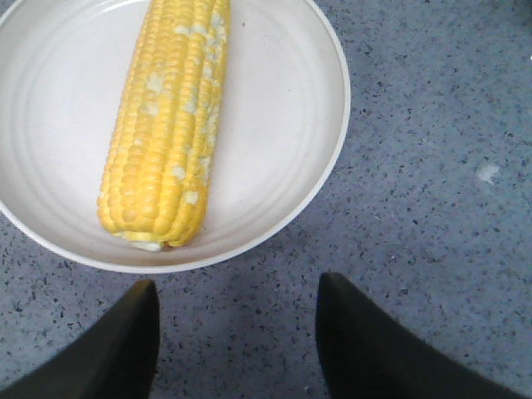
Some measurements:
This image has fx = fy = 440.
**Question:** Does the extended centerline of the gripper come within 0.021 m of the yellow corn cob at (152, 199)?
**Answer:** No

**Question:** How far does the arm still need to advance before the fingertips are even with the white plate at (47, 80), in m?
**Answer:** 0.15 m

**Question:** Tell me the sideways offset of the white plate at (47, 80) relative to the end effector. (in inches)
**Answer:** Left: 4 in

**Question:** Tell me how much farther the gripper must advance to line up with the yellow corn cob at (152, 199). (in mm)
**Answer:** 65 mm

